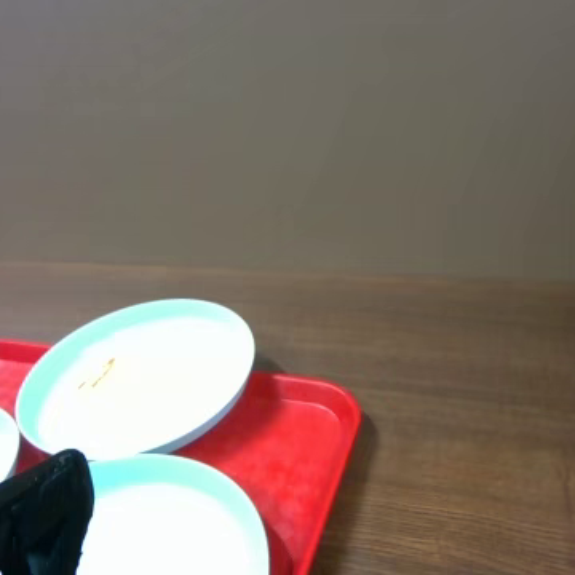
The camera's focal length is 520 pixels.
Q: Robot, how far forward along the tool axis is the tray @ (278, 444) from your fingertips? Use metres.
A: 0.213
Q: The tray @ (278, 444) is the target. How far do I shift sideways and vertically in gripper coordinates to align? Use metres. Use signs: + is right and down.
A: [-0.045, 0.182]
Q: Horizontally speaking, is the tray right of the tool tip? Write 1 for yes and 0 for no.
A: 0
